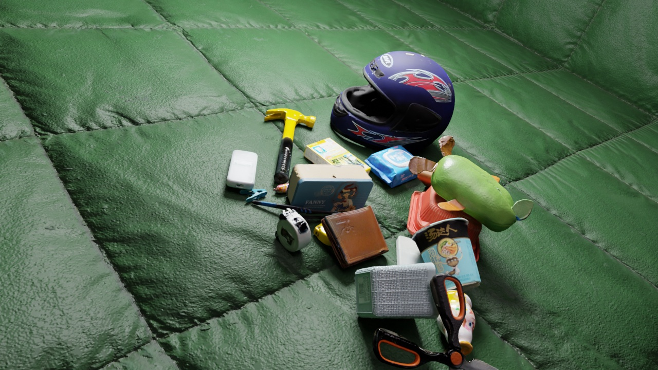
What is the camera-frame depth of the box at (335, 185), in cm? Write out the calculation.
Edges: (287, 187), (371, 189)
Real size across the line of sight ≈ 17.2 cm
Apparent size = √((371 − 287)² + (189 − 187)²) = 84 px
Focal length ≈ 470 px
Distance from the camera = focal length × real size / apparent size = 470 × 17.2 / 84 = 96.2 cm
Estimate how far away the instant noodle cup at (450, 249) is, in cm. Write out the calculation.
Edges: (450, 218), (466, 289)
Real size across the line of sight ≈ 13.6 cm
Apparent size = √((466 − 450)² + (289 − 218)²) = 73 px
Distance from the camera = focal length × real size / apparent size = 470 × 13.6 / 73 = 87.6 cm
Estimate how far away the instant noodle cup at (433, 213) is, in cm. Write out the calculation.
Edges: (409, 204), (480, 233)
Real size across the line of sight ≈ 16.5 cm
Apparent size = √((480 − 409)² + (233 − 204)²) = 77 px
Distance from the camera = focal length × real size / apparent size = 470 × 16.5 / 77 = 100.7 cm
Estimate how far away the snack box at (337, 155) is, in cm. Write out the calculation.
Edges: (304, 156), (370, 167)
Real size across the line of sight ≈ 15.8 cm
Apparent size = √((370 − 304)² + (167 − 156)²) = 67 px
Distance from the camera = focal length × real size / apparent size = 470 × 15.8 / 67 = 110.8 cm
